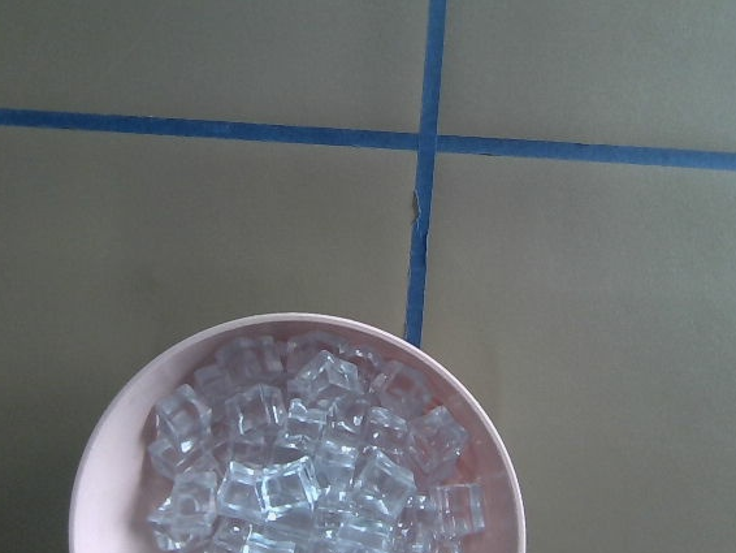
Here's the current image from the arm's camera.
> what is distance of the ice @ (310,478) to the camera
Answer in centimetres.
30.0cm.
> what is distance of the bowl @ (115,433) to the camera
Answer in centimetres.
27.7cm.
> what is distance of point (286,513) to the camera
Answer in centimetres.
29.9cm.
> what is distance of point (697,296) to the camera
Answer in centimetres.
34.5cm.
> what is distance of point (424,388) to the camera
Answer in centimetres.
30.3cm.
> what is distance of point (717,499) to the camera
Answer in centimetres.
34.6cm.
> Could you check if point (553,470) is closer to the camera than 20cm?
No.
